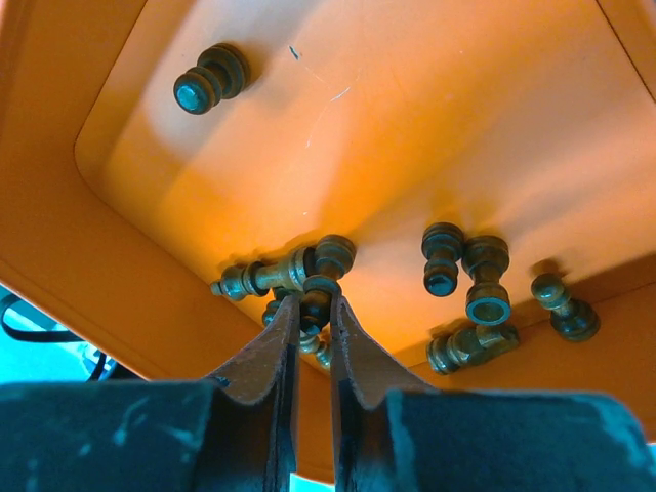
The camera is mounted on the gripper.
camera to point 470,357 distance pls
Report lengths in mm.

168 mm

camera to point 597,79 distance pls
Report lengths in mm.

108 mm

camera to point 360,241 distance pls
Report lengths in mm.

164 mm

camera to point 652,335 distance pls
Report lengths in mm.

131 mm

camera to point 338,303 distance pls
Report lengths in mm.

132 mm

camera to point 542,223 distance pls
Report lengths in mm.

139 mm

